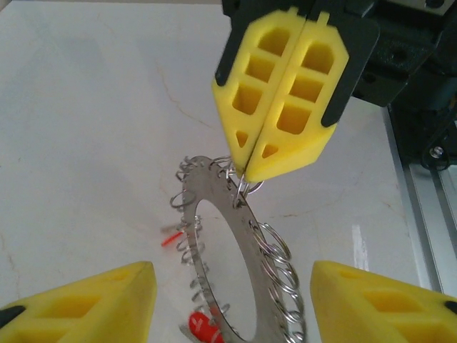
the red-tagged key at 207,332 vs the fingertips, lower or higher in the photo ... lower
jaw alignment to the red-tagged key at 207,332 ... 2.0 cm to the left / 15.4 cm down
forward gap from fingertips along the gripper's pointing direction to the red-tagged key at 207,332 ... 8.5 cm
